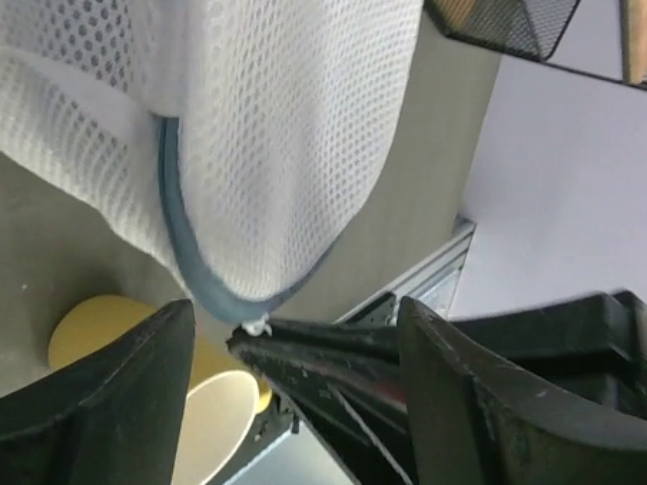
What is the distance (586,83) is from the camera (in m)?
0.663

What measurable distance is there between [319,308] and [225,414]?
0.253 meters

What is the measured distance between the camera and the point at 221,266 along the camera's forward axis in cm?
15.3

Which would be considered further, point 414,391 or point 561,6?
point 561,6

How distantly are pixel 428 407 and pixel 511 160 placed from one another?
2.281 feet

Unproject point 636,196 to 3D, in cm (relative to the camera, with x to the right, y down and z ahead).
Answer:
(36.6, -5.4, 67.5)

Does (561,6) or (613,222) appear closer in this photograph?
(561,6)

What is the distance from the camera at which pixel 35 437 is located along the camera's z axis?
0.196 feet

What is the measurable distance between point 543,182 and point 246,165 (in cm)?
66.9

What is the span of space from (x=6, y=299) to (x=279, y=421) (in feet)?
1.197

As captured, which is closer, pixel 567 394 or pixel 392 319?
pixel 567 394

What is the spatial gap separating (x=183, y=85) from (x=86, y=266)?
0.722ft

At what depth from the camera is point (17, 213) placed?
25.9cm

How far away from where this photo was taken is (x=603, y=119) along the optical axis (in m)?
0.666

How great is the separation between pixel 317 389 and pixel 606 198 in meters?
0.618

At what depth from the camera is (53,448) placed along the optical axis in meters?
0.063

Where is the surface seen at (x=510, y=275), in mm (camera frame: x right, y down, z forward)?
(268, 47, 821)

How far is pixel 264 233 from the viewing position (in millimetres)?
167

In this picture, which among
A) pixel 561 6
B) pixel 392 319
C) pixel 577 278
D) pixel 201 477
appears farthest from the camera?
pixel 577 278

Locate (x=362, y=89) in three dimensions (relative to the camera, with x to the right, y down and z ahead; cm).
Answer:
(1.4, -5.5, 20.3)

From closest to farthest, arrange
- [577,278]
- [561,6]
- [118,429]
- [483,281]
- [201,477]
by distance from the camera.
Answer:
[118,429]
[201,477]
[561,6]
[577,278]
[483,281]

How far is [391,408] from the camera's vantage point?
0.187 metres

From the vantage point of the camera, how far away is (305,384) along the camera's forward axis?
195mm
